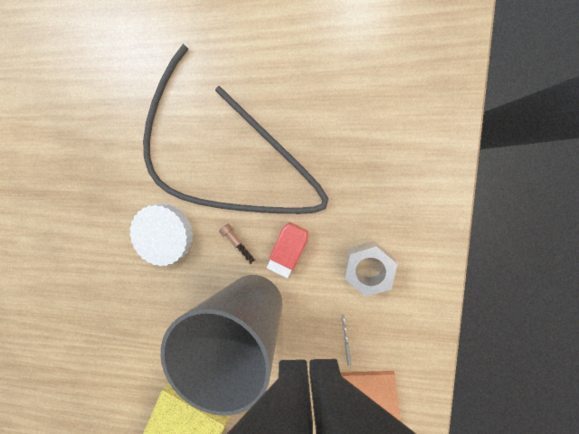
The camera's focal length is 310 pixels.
1. State the distance between the gripper fingertips and the nut. Round it. Don't use digits.
six inches
2. whats the distance gripper tips -> the cap
Round it. Don't use digits.
nine inches
3. In order to align with the cup, should the arm translate left or right?
left
4. In the wrist image, what vertical offset does the sponge at x=182, y=417 have from the end effector's pointing axis? Round it. Don't use digits.
down by six inches
